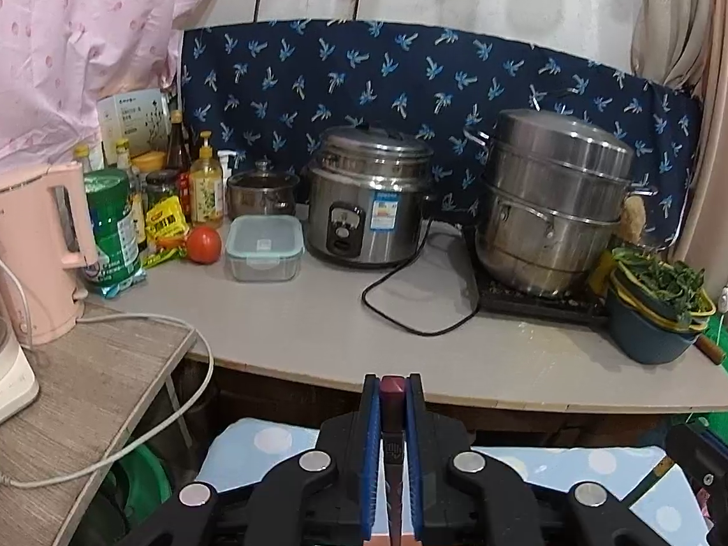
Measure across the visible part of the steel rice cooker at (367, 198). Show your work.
True size ≈ 22.7 cm
Opposite edges: (309, 192), (424, 204)
Size in the image = √((424 − 309)² + (204 − 192)²) = 116 px
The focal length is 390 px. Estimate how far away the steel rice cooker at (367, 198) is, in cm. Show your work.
Depth = focal length × true size ÷ size in the image = 390 × 22.7 ÷ 116 = 76.3 cm
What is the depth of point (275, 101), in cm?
91.4
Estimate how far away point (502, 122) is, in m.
0.64
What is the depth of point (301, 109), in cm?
92.3
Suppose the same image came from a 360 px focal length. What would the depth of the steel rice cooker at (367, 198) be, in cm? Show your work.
Depth = focal length × true size ÷ size in the image = 360 × 22.7 ÷ 116 = 70.4 cm
